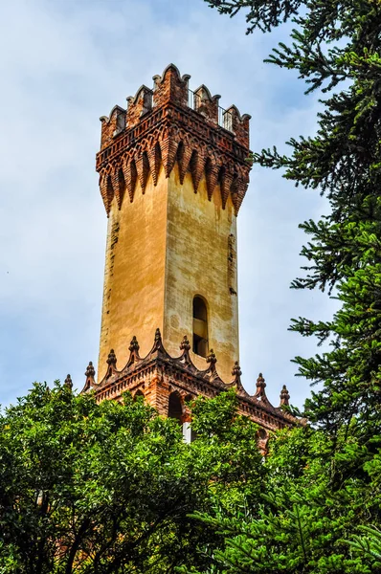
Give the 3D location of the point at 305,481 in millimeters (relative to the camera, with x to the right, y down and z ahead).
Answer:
(1483, 2504, 13312)

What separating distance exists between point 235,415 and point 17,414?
447 cm

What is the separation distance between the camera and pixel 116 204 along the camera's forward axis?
3762 cm

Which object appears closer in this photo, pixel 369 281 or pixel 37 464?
pixel 369 281

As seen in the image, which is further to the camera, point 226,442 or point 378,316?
point 226,442

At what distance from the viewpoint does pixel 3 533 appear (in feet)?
56.7

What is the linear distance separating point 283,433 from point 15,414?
535cm

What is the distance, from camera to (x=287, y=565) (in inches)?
427

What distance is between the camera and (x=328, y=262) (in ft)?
44.5

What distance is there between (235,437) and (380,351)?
8653 millimetres

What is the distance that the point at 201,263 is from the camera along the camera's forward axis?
3488 centimetres

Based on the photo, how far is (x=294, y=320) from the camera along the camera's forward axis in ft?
44.0

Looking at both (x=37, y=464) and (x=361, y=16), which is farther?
(x=37, y=464)

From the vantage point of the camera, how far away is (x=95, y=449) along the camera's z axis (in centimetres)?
1806

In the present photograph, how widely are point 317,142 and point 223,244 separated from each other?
22.3m

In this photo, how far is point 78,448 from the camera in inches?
752

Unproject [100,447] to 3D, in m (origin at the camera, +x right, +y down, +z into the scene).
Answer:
(-1.59, 2.82, 18.22)

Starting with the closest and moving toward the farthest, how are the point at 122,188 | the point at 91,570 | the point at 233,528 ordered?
the point at 233,528 → the point at 91,570 → the point at 122,188

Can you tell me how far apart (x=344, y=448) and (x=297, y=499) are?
0.93 meters

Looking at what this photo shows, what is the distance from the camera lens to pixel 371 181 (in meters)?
13.8

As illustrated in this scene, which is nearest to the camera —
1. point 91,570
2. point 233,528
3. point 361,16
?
point 233,528

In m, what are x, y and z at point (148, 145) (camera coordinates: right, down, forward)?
(-1.49, -5.05, 37.06)

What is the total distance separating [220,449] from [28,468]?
355cm
